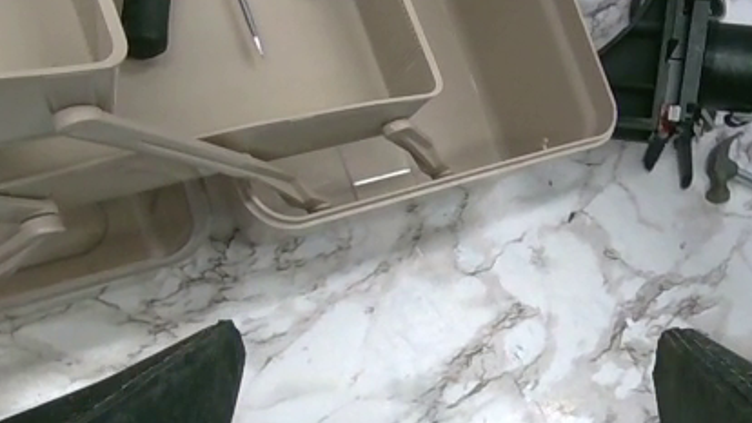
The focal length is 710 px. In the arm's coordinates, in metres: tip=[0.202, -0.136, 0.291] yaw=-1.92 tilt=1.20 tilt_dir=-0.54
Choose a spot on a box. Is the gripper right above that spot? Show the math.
Box: at (494, 49)
Where the gripper would land: (255, 419)
Offset right in the image ~ 0.128 m
Offset up in the image ~ 0.239 m
Image right, in the arm's axes = (cos(yaw), sin(yaw)) = (cos(-1.92), sin(-1.92)) = (-0.342, -0.940)
Image up, in the arm's axes = (-sin(yaw), cos(yaw)) = (0.940, -0.342)
Move = offset right * image right + offset up * image up = 0.128 * (-0.342, -0.940) + 0.239 * (0.940, -0.342) = (0.181, -0.202) m
New position = tip + move = (0.202, -0.136) + (0.181, -0.202) = (0.383, -0.338) m
Length of the move = sqrt(0.181**2 + (-0.202)**2) = 0.271 m
Lined up (within 0.02 m)? 0.271 >= 0.02, so no
